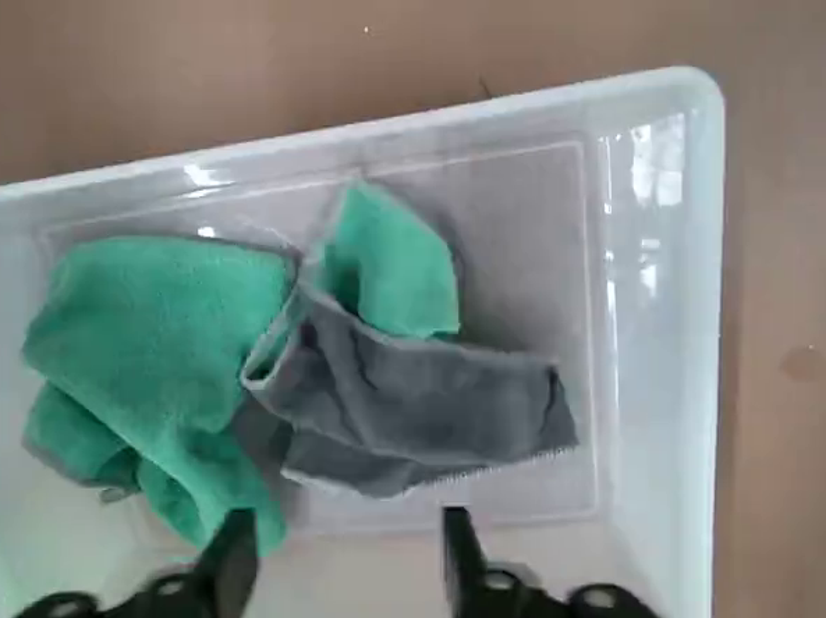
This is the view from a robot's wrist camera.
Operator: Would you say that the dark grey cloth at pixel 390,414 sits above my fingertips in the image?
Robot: Yes.
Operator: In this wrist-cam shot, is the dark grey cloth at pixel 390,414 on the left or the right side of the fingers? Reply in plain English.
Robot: That's right.
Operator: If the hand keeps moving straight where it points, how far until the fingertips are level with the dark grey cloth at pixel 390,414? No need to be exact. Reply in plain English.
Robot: 11 centimetres more.
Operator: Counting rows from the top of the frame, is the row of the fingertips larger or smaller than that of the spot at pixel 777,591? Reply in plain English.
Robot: The row number is smaller for the fingertips.
